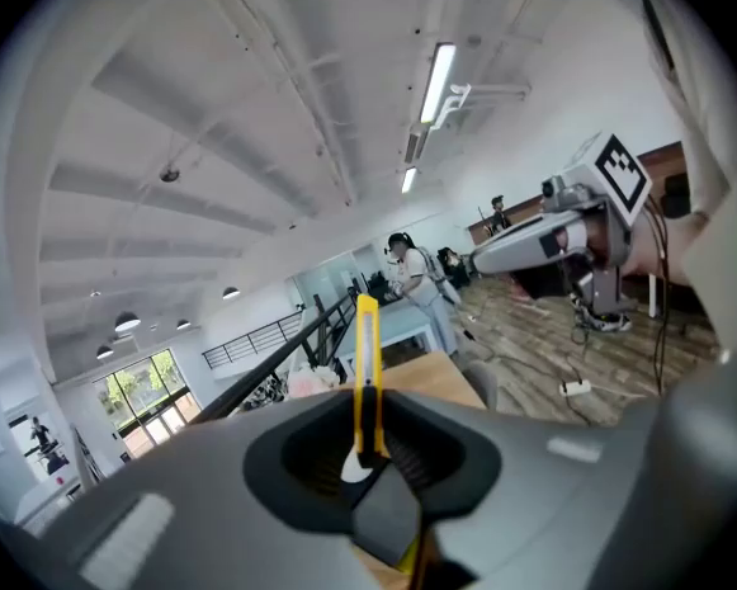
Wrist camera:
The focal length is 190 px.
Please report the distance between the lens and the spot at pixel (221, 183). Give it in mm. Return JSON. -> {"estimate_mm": 2673}
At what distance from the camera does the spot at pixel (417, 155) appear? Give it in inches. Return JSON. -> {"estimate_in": 111.6}
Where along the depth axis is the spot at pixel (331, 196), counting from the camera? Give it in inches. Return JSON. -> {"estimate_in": 191.5}
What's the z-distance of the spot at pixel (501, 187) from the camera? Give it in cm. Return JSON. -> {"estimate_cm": 311.5}
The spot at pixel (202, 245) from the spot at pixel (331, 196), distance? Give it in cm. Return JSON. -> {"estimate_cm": 389.1}
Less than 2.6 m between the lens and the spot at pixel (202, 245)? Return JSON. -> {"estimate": false}
